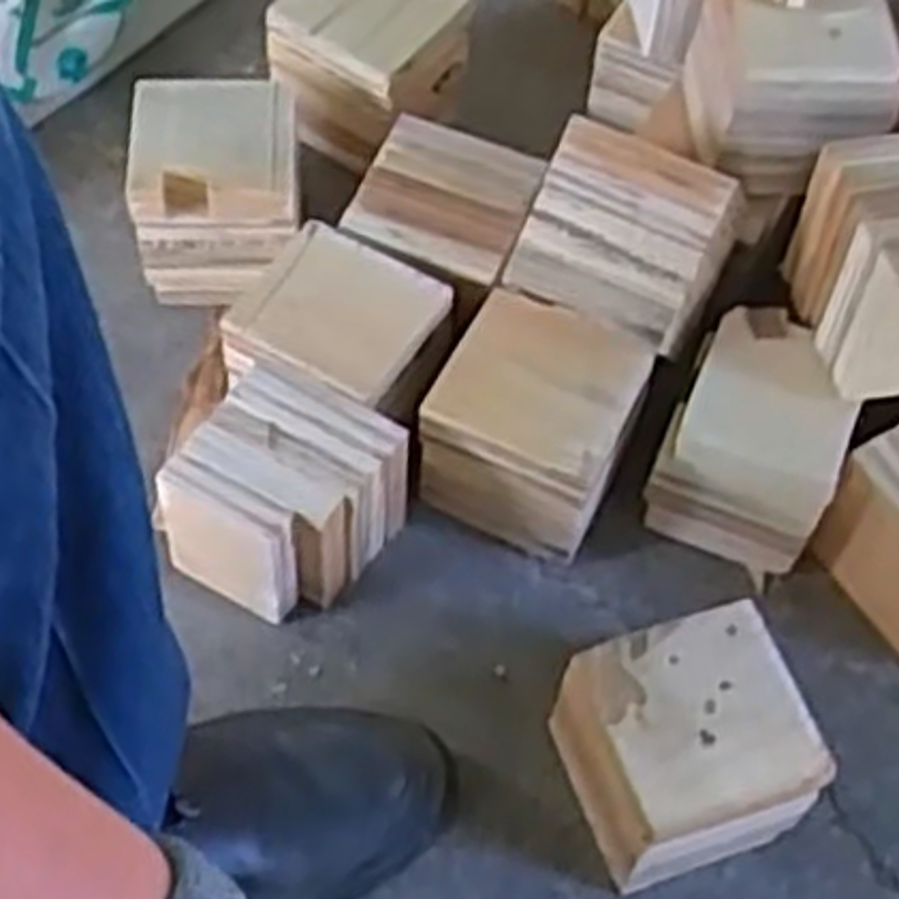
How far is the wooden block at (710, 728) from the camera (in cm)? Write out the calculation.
Edge pixels: (573, 791), (800, 693)
Physical span ≈ 11.7 cm
Apparent span = sqrt((800 - 573)^2 + (791 - 693)^2) = 247 px
Focal length ≈ 1450 px
Distance = focal length * physical span / apparent span = 1450 * 11.7 / 247 = 68.7 cm
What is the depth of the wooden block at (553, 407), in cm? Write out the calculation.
Edge pixels: (574, 310), (479, 530)
Physical span ≈ 12.7 cm
Apparent span = sqrt((574 - 479)^2 + (530 - 310)^2) = 240 px
Distance = focal length * physical span / apparent span = 1450 * 12.7 / 240 = 76.7 cm
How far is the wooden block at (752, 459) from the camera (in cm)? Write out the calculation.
Edge pixels: (782, 308), (678, 541)
Physical span ≈ 13.6 cm
Apparent span = sqrt((782 - 678)^2 + (541 - 308)^2) = 255 px
Distance = focal length * physical span / apparent span = 1450 * 13.6 / 255 = 77.3 cm
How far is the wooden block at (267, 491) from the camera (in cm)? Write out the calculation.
Edge pixels: (180, 440), (380, 551)
Physical span ≈ 11.8 cm
Apparent span = sqrt((380 - 180)^2 + (551 - 440)^2) = 229 px
Distance = focal length * physical span / apparent span = 1450 * 11.8 / 229 = 74.7 cm
